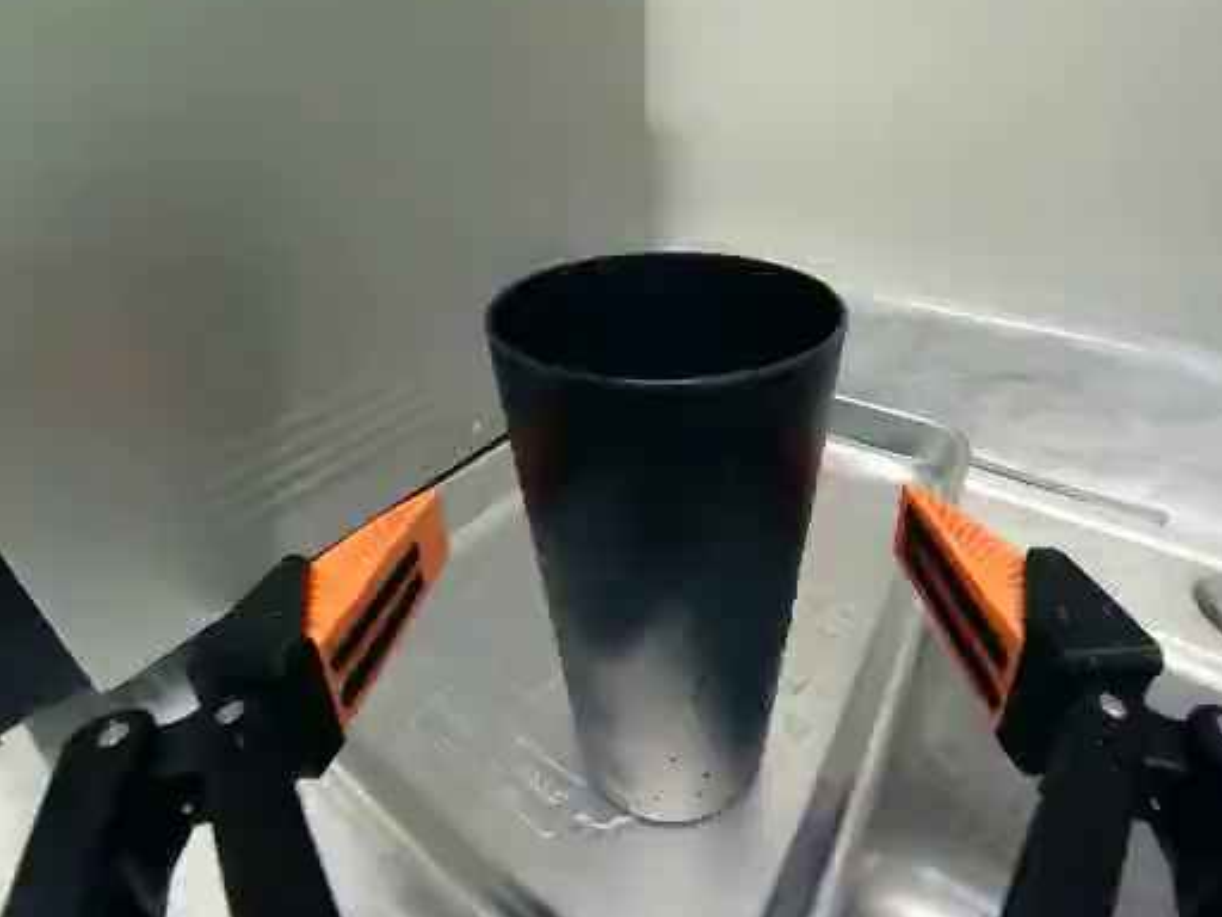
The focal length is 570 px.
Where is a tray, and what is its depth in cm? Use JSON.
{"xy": [927, 459], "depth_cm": 35.5}
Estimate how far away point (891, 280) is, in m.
0.395
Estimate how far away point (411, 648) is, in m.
0.246
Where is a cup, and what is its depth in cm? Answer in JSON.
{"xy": [679, 614], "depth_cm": 13.5}
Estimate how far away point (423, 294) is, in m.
0.263
